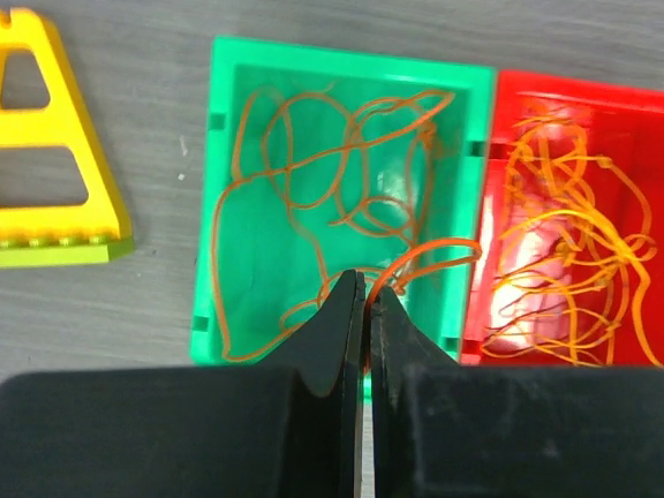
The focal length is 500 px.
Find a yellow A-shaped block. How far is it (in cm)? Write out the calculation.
Pixel: (43, 235)
Edges: (20, 8), (28, 265)
Span in pixels = sqrt((28 - 20)^2 + (265 - 8)^2) = 257 px
Real span ≈ 13.5 cm
Depth = focal length * real span / span in pixels = 500 * 13.5 / 257 = 26.3 cm
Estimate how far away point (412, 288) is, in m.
0.298
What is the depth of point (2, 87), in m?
0.276
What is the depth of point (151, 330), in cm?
30.0
